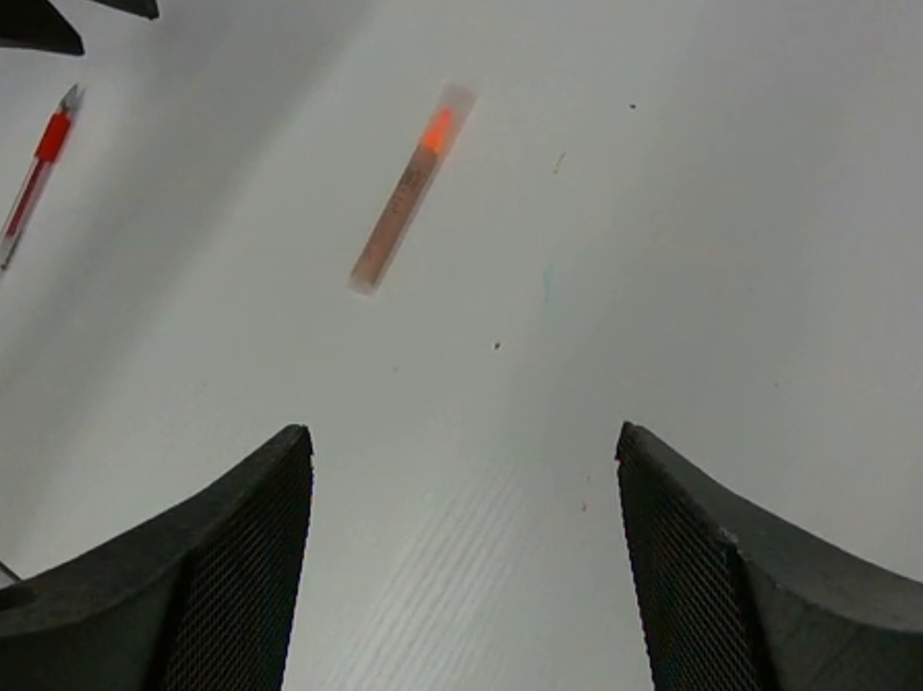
Reading the image from its right edge, does the red pen seen at 58,125 come later than the orange pen seen at 456,104? Yes
If the red pen seen at 58,125 were moved slightly rightward in the frame, would it get farther from the orange pen seen at 456,104 in the image? No
